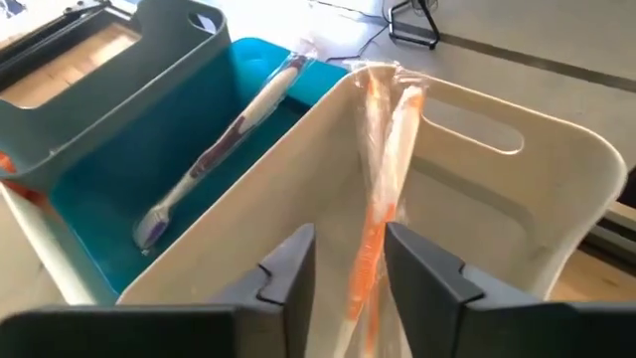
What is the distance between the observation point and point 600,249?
17.7cm

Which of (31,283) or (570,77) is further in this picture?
(570,77)

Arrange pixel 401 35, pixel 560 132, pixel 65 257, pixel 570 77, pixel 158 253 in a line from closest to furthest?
1. pixel 560 132
2. pixel 65 257
3. pixel 158 253
4. pixel 570 77
5. pixel 401 35

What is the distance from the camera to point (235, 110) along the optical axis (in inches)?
11.39

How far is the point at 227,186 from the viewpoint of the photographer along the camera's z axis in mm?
259

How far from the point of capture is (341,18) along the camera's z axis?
2003mm

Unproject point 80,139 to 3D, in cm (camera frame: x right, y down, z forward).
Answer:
(-16.0, -2.6, 20.8)

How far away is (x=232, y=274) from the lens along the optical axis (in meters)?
0.179

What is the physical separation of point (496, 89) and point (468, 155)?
1.471m

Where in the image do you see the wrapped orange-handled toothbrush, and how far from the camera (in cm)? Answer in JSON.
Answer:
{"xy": [383, 189], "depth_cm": 15.8}

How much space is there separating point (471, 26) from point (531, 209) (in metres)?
1.886

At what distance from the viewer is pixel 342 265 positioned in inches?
7.90

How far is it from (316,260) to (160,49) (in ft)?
0.974

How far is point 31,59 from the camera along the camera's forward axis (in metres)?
0.449

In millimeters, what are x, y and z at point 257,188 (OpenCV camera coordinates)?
(-34, 5, 166)

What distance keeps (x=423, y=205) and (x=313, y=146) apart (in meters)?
0.086

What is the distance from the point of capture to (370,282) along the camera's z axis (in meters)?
0.153

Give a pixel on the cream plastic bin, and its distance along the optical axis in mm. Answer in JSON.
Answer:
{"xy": [517, 210], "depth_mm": 189}
